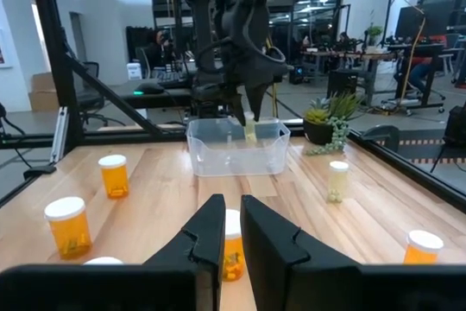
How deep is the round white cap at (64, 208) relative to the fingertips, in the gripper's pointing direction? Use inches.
7.6 inches
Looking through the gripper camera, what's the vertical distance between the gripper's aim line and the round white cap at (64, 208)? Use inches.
4.6 inches down
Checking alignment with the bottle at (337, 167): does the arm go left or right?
right
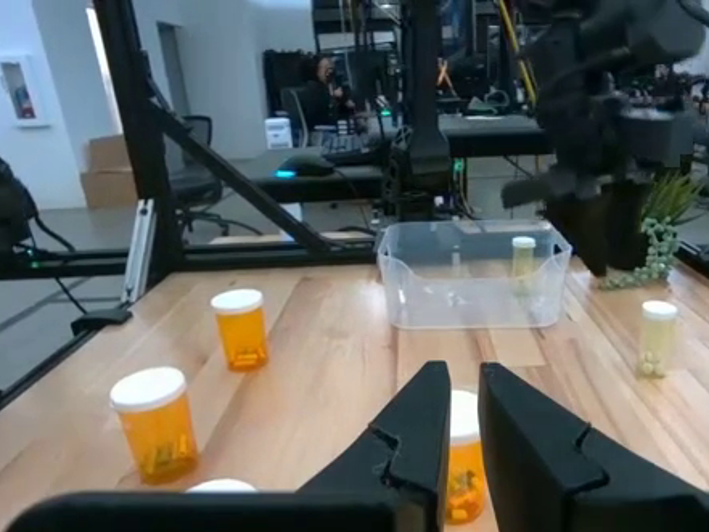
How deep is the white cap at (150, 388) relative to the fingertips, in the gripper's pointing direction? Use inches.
7.6 inches
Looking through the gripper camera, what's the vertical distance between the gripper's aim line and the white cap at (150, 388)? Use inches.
4.6 inches down
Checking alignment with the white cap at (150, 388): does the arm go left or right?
left
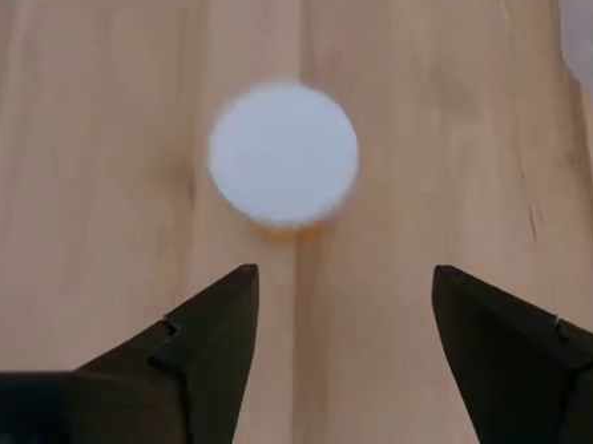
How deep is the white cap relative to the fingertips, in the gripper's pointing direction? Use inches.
0.8 inches
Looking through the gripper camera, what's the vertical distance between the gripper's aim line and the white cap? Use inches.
1.1 inches up
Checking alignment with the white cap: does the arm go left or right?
left
